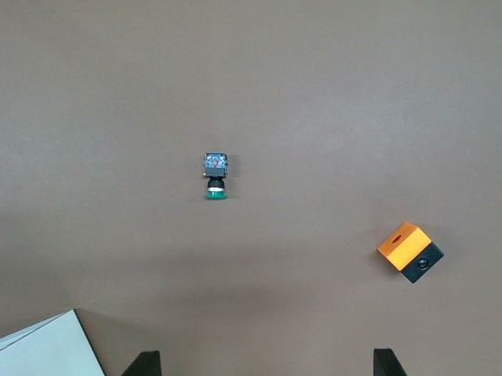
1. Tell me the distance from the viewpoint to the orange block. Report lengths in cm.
58.3 centimetres
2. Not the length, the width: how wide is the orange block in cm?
7.0 centimetres
